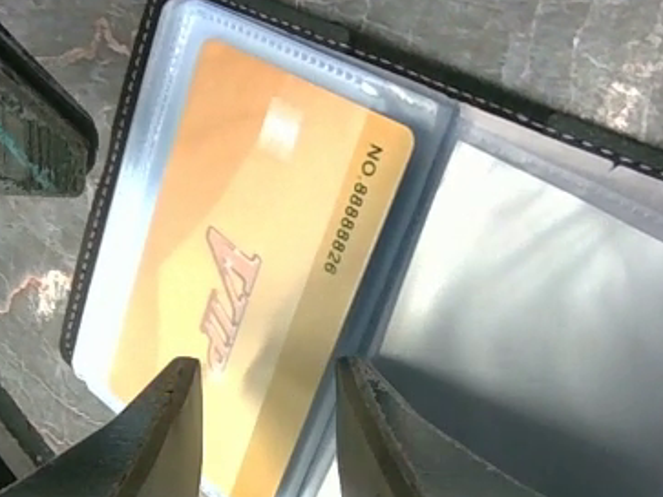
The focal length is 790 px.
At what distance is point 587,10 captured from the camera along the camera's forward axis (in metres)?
0.129

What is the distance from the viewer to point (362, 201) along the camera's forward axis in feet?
0.461

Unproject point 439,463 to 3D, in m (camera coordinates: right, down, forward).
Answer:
(0.012, 0.025, 0.092)

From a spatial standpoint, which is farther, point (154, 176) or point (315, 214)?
point (154, 176)

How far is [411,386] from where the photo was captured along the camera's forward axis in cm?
14.1

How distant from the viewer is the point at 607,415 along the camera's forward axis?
0.399 ft

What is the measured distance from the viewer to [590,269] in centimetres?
12.2

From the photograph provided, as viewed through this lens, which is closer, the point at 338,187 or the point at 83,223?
the point at 338,187

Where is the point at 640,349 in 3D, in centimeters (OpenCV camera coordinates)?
(4.5, 1.5, 11.8)

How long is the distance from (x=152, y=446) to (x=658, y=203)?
0.259 feet

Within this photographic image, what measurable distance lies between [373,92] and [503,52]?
0.89 inches

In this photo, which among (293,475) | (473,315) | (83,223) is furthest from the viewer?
(83,223)

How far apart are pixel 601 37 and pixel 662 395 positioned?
5.6 centimetres

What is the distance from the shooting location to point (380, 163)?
13.8 cm

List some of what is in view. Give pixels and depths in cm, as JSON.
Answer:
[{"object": "open card holder", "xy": [601, 317], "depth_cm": 12.1}]

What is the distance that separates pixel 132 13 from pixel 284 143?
67 millimetres

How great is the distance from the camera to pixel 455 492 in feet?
0.274

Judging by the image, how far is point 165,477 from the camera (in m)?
0.096
